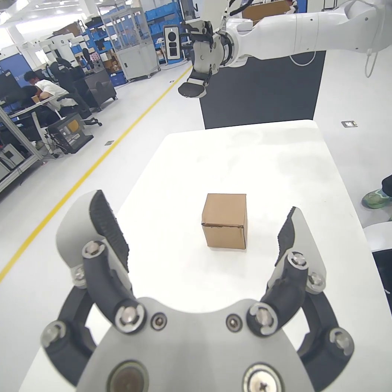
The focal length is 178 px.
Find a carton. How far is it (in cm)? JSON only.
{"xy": [225, 224], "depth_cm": 32.2}
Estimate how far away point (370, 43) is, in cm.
33.0
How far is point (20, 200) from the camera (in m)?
2.071
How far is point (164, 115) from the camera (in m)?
2.837
